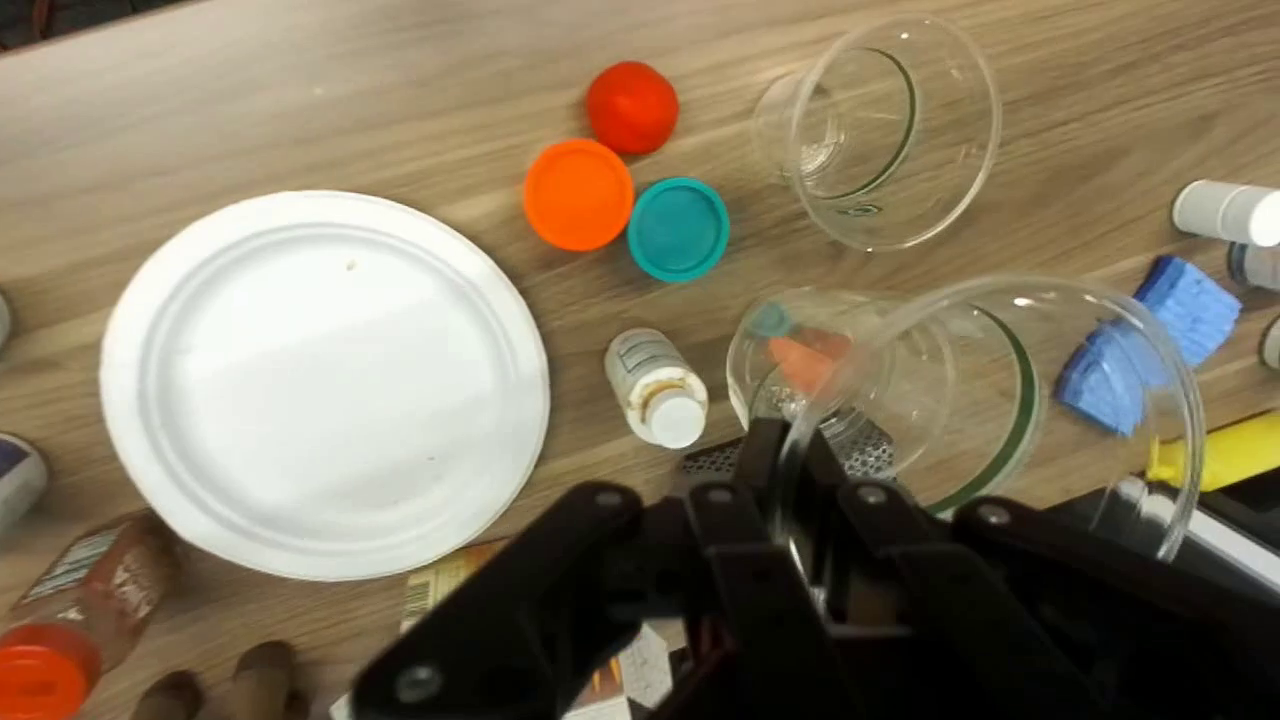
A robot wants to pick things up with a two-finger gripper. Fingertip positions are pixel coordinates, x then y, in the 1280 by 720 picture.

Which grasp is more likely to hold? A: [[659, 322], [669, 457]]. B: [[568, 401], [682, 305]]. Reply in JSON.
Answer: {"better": "A", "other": "misses"}

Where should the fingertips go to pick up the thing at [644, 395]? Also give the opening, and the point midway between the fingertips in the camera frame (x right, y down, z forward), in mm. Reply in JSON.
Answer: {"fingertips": [[607, 424], [713, 361]], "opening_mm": 63, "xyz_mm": [8, 14, 371]}

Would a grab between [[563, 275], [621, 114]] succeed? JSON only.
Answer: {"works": true}

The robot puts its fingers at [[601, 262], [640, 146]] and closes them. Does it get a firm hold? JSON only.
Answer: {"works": true}

